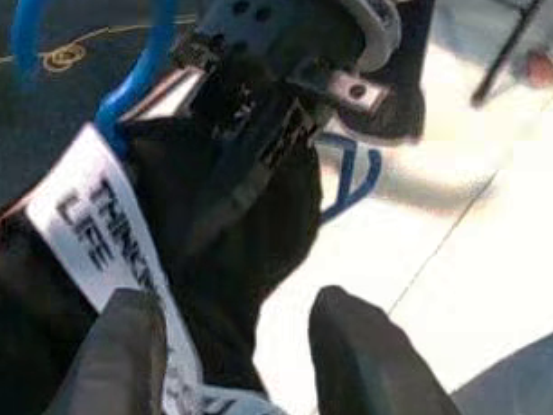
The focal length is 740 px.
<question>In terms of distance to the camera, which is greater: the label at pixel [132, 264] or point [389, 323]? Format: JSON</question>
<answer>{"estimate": "label at pixel [132, 264]"}</answer>
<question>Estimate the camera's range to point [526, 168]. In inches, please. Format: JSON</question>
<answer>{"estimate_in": 47.5}</answer>
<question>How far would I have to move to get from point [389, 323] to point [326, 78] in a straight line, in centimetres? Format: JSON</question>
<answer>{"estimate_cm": 17.3}</answer>
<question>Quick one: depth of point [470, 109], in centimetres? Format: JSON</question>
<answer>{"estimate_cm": 130.2}</answer>
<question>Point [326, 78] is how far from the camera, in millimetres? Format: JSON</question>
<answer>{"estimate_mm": 259}</answer>
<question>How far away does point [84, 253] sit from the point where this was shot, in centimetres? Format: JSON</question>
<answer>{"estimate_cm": 25.8}</answer>
